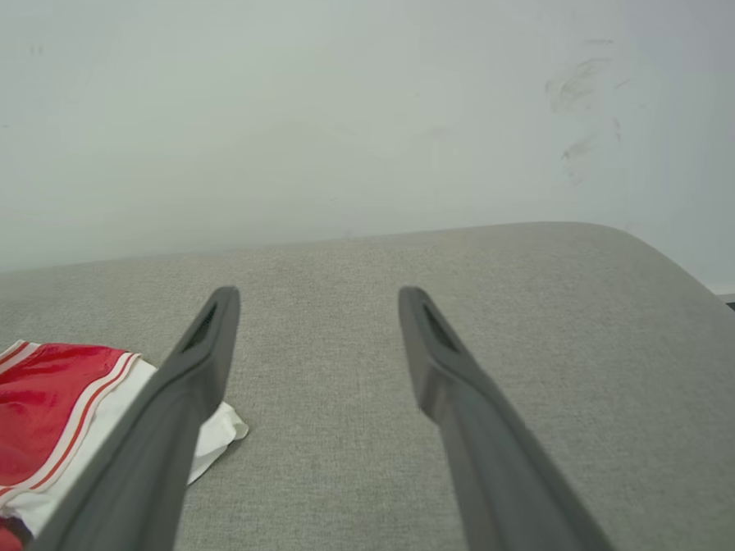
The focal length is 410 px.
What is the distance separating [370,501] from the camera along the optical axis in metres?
0.23

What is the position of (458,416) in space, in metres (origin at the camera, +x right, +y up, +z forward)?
(0.017, -0.026, 0.077)

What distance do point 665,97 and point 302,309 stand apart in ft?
1.98

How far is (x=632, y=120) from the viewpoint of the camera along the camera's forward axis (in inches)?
24.25

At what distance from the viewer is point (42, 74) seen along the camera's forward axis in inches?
19.55

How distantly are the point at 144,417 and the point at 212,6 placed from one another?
0.58 metres

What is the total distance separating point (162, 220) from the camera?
635 millimetres

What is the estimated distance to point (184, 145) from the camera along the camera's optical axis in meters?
0.57

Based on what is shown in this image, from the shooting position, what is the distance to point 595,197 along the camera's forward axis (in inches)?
26.81

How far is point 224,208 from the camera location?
634 millimetres

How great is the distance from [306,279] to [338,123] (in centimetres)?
28.3

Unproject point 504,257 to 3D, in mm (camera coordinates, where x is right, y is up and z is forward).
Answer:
(139, 19, 432)

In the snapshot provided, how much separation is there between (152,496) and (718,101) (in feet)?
2.69

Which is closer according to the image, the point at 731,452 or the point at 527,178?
the point at 731,452

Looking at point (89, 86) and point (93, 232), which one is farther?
point (93, 232)

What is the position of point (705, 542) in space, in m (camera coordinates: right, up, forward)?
(0.173, -0.137, 0.215)

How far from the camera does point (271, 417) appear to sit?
10.56 inches

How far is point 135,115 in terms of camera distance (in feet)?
1.77

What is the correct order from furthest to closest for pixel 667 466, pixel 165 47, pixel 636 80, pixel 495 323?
pixel 636 80 > pixel 165 47 > pixel 495 323 > pixel 667 466

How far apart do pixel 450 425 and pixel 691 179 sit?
79.8cm

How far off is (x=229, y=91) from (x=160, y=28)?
11.5 centimetres

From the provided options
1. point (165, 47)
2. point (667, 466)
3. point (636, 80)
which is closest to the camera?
point (667, 466)
